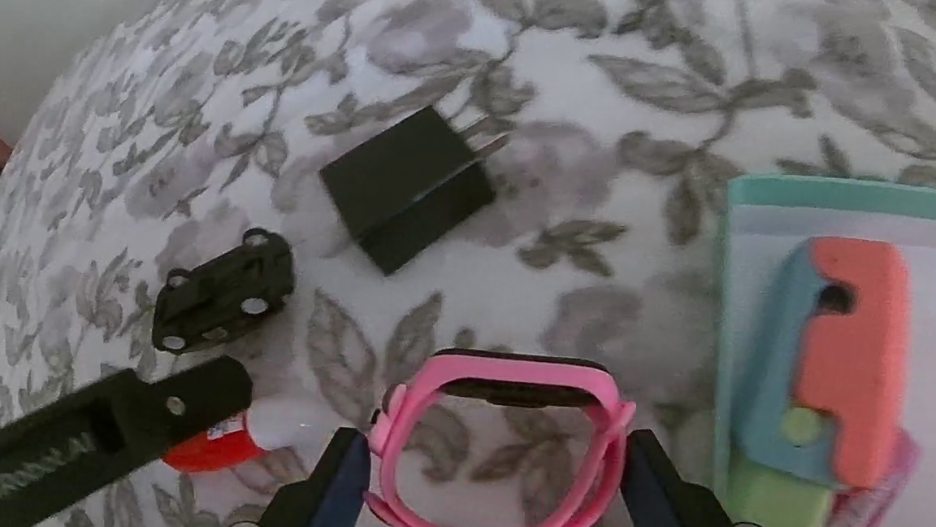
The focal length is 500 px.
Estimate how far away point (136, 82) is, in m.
0.342
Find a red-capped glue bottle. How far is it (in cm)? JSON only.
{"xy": [237, 436], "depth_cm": 15.5}
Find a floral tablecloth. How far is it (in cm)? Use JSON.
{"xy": [643, 74], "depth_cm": 18.4}
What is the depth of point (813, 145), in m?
0.154
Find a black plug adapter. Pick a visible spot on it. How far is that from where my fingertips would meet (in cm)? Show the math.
Where the fingertips would meet: at (493, 442), depth ~ 12.9 cm
Black plug adapter: at (412, 192), depth ~ 16.0 cm
Forward = object depth - fingertip depth = 16.0 - 12.9 = 3.1 cm
Right of the fingertips ~ -2.6 cm
Down from the fingertips ~ -7.3 cm
Distance = sqrt(forward**2 + right**2 + down**2) = sqrt(3.1**2 + (-2.6)**2 + (-7.3)**2) = 8.3 cm
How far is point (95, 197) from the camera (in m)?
0.286
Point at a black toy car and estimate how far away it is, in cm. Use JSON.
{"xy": [225, 293], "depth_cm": 17.4}
